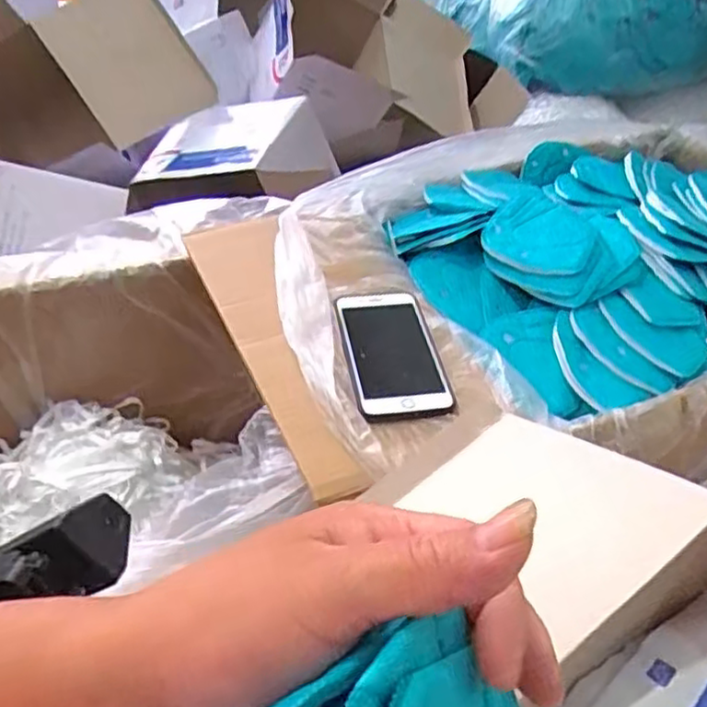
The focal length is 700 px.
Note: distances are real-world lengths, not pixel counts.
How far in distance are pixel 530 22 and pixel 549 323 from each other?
1095 millimetres

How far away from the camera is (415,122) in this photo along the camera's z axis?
4.179 ft

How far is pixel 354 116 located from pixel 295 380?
0.783 metres

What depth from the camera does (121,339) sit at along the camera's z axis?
78.5 cm

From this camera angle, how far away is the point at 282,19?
1.149 metres

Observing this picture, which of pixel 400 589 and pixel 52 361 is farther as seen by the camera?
pixel 52 361

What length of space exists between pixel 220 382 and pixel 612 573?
24.67 inches

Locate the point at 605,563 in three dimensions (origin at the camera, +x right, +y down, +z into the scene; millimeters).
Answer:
(113, 94, 311)

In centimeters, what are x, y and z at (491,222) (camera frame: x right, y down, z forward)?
(14.8, -14.1, 74.8)

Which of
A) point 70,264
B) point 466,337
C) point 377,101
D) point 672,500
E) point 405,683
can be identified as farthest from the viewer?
point 377,101

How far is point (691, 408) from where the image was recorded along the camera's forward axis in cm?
60.2

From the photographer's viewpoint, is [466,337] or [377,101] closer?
[466,337]

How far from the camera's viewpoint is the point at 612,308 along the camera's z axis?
675mm

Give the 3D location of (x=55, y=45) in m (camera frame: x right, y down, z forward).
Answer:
(-0.459, -0.474, 1.071)

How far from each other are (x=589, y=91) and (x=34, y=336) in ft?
4.170

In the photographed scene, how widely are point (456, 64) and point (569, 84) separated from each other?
0.294 meters

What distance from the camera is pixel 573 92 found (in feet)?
5.030

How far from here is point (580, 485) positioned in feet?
1.202

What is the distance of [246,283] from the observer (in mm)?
714

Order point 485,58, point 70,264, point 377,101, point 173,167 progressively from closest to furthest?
point 70,264, point 173,167, point 377,101, point 485,58

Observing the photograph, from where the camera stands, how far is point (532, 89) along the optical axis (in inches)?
60.71

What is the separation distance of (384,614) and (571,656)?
0.476 ft

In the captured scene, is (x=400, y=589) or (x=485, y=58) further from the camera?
(x=485, y=58)
